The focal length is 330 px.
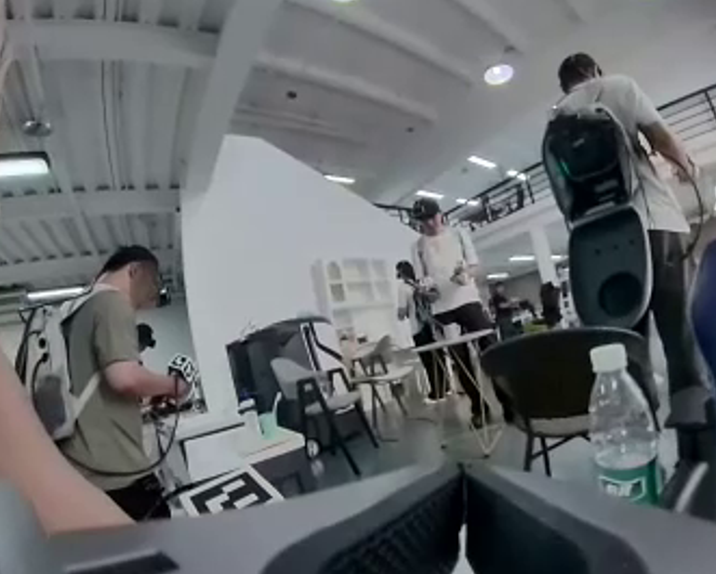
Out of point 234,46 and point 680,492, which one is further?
point 234,46

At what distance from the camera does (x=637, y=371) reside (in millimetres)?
677

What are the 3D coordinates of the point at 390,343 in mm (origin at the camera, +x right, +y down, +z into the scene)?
(295, 536, 3107)

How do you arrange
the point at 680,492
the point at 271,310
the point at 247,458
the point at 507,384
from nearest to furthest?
the point at 680,492 → the point at 507,384 → the point at 247,458 → the point at 271,310

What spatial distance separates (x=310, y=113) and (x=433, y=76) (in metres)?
2.589

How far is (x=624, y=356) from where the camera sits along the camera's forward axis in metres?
0.226

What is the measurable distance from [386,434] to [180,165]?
9.510ft

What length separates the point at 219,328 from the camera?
9.915ft

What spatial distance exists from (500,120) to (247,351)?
5.981 m

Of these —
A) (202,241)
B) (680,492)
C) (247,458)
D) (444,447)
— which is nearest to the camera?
(680,492)

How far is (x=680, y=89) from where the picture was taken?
309.3cm

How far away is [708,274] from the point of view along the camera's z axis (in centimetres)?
46.2

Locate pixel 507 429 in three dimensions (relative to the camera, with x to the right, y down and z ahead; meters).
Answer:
(0.877, 0.898, 1.755)

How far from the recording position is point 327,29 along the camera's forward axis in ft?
16.058

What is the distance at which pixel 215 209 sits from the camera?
11.104ft

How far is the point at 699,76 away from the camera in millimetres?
2768

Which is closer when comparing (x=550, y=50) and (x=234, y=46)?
(x=234, y=46)

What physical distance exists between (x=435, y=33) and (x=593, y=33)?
9.296 ft

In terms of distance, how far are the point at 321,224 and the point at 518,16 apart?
4.920m

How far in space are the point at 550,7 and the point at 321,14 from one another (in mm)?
3833

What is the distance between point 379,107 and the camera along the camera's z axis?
6.506 metres

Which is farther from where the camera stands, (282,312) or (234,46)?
(282,312)

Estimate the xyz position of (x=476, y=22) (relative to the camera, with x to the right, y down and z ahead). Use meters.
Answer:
(1.717, -4.702, 4.627)
